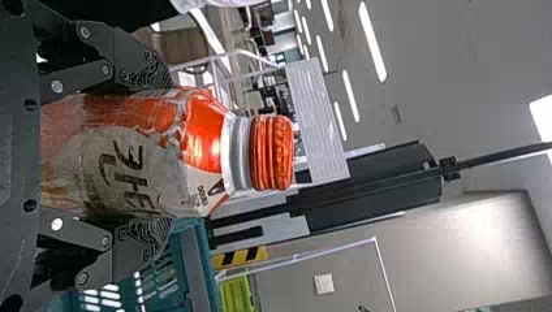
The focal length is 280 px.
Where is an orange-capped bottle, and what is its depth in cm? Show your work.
Location: (152, 152)
Endpoints: (166, 91), (168, 216)
Size in the image = √((168 − 166)² + (216 − 91)²) = 125 px
Actual size ≈ 6.0 cm
Depth = focal length × actual size ÷ size in the image = 280 × 6.0 ÷ 125 = 13.4 cm
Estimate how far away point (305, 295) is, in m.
2.069
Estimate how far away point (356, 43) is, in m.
5.083
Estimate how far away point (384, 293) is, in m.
2.006
